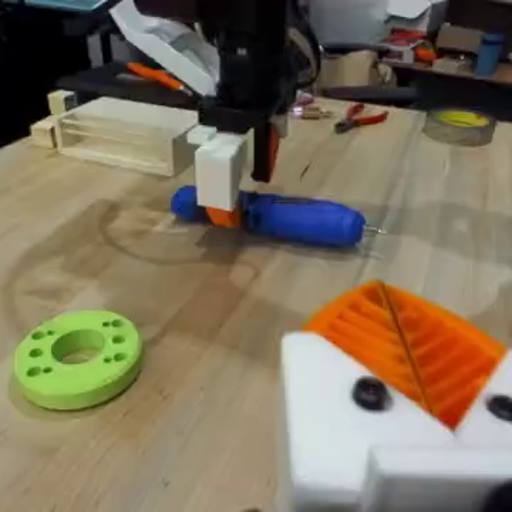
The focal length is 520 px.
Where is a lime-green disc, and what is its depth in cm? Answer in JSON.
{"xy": [80, 353], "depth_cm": 39.3}
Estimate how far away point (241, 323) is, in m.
0.433
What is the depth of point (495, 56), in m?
1.896
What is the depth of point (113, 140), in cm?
70.1
